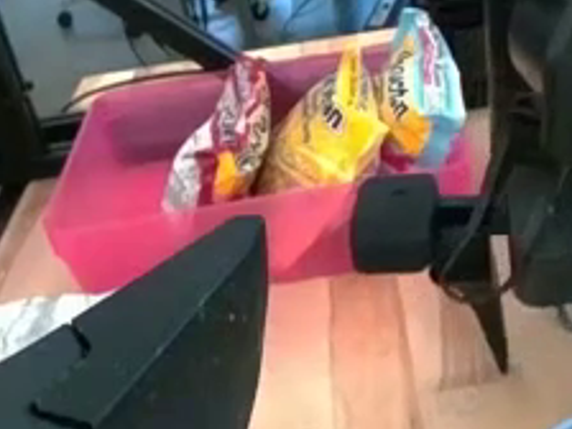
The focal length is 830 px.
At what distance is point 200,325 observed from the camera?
8.3cm

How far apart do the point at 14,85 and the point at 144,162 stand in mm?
112

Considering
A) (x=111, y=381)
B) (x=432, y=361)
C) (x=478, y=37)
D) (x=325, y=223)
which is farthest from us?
(x=478, y=37)

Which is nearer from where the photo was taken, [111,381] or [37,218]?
[111,381]

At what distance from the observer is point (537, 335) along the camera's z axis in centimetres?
44.1

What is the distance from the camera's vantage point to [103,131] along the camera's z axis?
0.62 meters

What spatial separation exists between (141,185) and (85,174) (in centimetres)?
5.9

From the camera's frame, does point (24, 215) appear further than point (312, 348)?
Yes

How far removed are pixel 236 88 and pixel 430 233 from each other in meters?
0.21

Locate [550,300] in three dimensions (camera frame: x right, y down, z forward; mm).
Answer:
(102, 33, 317)

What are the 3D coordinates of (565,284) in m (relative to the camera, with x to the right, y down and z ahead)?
(0.106, 0.027, 0.311)

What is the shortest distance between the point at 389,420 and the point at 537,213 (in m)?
0.15

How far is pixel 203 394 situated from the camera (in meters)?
0.09

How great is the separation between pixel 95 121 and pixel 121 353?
55.5 centimetres

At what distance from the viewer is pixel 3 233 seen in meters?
0.63

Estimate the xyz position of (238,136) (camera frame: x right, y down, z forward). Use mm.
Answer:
(-27, -47, 501)

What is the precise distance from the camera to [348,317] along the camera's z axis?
1.588ft

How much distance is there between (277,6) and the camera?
9.527 feet

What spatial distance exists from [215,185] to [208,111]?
14.4 centimetres

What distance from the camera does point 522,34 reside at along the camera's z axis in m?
0.28

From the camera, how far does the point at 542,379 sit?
0.42 m

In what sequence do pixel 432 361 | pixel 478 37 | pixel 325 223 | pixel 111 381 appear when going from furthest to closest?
pixel 478 37 → pixel 325 223 → pixel 432 361 → pixel 111 381

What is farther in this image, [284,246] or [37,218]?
[37,218]
